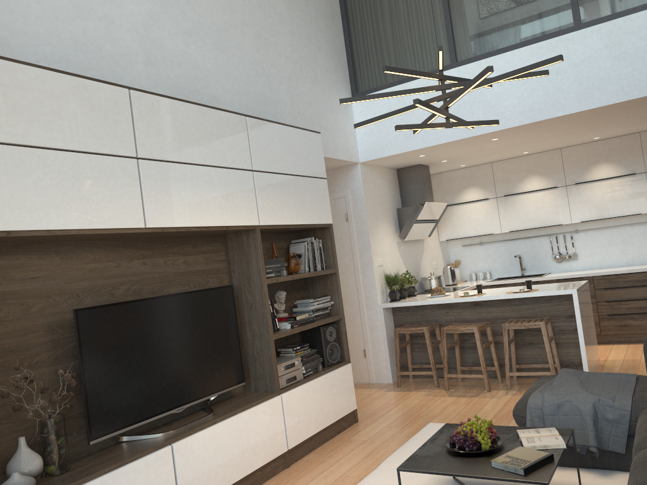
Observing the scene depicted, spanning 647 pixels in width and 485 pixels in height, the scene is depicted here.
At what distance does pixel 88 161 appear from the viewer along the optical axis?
2.82 metres

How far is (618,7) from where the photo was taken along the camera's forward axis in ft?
15.7

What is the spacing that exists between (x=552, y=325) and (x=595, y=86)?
220 centimetres

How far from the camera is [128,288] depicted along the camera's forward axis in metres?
3.33

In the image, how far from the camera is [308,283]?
4.91 metres

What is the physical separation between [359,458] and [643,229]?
4926 millimetres

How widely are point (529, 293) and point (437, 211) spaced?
80.0 inches

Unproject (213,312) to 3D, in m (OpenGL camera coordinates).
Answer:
(-0.73, -0.47, -3.71)

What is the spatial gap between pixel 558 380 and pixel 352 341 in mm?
2958

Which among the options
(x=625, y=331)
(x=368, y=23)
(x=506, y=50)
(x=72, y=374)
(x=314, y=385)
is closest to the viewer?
(x=72, y=374)

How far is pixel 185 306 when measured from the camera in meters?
3.51

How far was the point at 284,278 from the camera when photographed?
4118mm

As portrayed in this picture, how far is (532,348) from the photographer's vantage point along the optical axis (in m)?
5.42

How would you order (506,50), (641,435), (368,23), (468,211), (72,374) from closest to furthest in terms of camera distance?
(641,435) → (72,374) → (506,50) → (368,23) → (468,211)

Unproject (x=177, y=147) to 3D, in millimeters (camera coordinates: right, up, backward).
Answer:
(-875, 569, -3353)

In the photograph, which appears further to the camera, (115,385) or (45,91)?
(115,385)

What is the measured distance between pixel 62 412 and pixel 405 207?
15.2 feet

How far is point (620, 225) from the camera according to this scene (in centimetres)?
687

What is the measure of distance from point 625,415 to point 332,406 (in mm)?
2101

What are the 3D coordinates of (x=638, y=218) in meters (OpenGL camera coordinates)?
(3.83, 0.30, -6.81)

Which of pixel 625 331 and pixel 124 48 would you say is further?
pixel 625 331

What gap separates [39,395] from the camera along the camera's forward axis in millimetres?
2608

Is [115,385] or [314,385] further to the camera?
[314,385]
